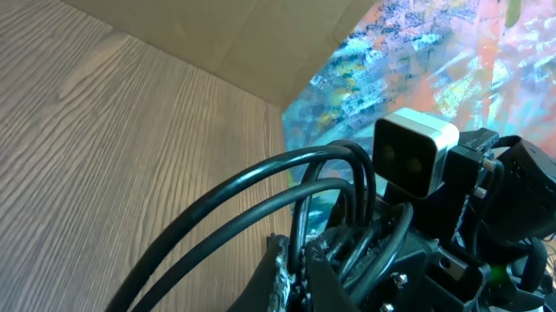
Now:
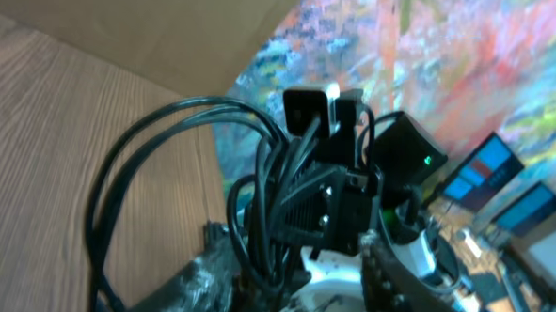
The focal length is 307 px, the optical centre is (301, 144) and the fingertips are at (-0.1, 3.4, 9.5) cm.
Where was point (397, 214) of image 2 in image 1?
[509, 274]
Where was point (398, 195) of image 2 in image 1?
[510, 251]
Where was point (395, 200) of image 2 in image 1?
[506, 255]
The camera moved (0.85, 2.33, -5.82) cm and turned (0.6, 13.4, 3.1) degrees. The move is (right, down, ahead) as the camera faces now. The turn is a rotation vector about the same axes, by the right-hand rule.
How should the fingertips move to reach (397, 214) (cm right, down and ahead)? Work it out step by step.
Same point in image 1: (509, 274)
Lens distortion: small
Corrected for the turn = (509, 274) rotated by (-0.6, -13.4, -3.1) degrees = (423, 254)
Parallax in y = 254 - 214 = 40 px
Pixels from centre = 254 - 144 = 110 px
Depth = (focal length * move down - pixels from centre * move ahead) / parallax = (307 * 2.33 - 110 * (-5.82)) / 40 = (715.31 - (-640.2)) / 40 = 1355.51 / 40 = 33.9 cm
Right of the camera = (x - centre x) * depth / focal length = (397 - 301) * 33.9 / 307 = 10.6 cm
Down from the camera = (y - centre y) * depth / focal length = (214 - 144) * 33.9 / 307 = 7.7 cm
Offset = (right, down, depth) - fingertips = (10.6, 7.7, 33.9) - (-0.1, 3.4, 9.5) = (10.7, 4.3, 24.4) cm
Would the fingertips close on that exact spot? no
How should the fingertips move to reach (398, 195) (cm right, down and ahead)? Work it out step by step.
Same point in image 1: (510, 251)
Lens distortion: small
Corrected for the turn = (510, 251) rotated by (-0.6, -13.4, -3.1) degrees = (423, 233)
Parallax in y = 233 - 195 = 38 px
Pixels from centre = 233 - 144 = 89 px
Depth = (focal length * move down - pixels from centre * move ahead) / parallax = (307 * 2.33 - 89 * (-5.82)) / 38 = (715.31 - (-517.98)) / 38 = 1233.29 / 38 = 32.5 cm
Right of the camera = (x - centre x) * depth / focal length = (398 - 301) * 32.5 / 307 = 10.3 cm
Down from the camera = (y - centre y) * depth / focal length = (195 - 144) * 32.5 / 307 = 5.4 cm
Offset = (right, down, depth) - fingertips = (10.3, 5.4, 32.5) - (-0.1, 3.4, 9.5) = (10.4, 2.0, 23.0) cm
Would the fingertips close on that exact spot? no
